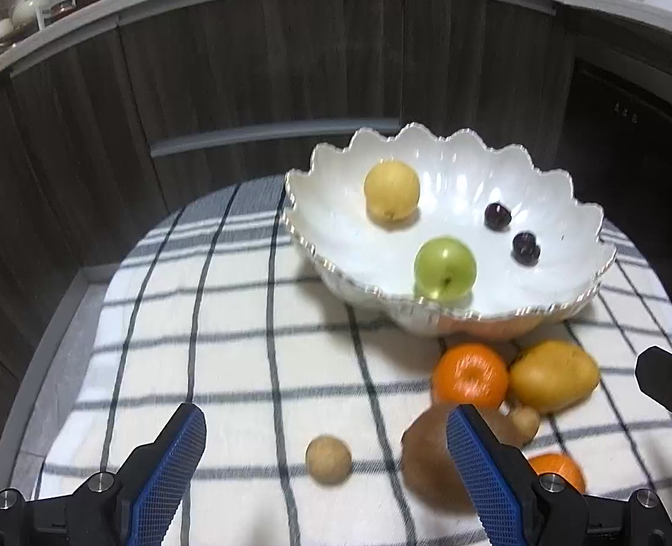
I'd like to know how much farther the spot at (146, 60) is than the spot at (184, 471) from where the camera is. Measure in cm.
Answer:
54cm
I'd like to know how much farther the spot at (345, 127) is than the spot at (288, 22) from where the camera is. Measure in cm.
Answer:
16cm
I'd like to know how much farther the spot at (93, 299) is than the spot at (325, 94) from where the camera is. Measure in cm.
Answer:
27cm
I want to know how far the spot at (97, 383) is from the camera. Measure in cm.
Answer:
23cm
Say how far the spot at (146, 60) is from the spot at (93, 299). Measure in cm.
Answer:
76cm
